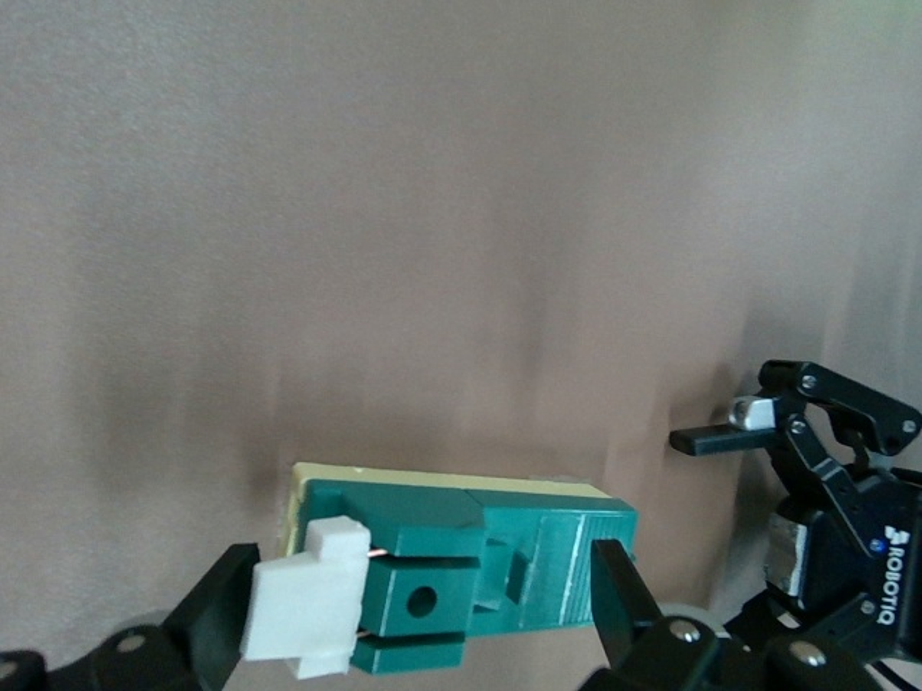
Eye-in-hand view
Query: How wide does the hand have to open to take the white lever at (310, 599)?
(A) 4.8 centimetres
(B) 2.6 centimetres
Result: B
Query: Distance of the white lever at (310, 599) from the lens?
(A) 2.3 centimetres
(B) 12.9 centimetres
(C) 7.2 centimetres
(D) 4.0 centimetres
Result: B
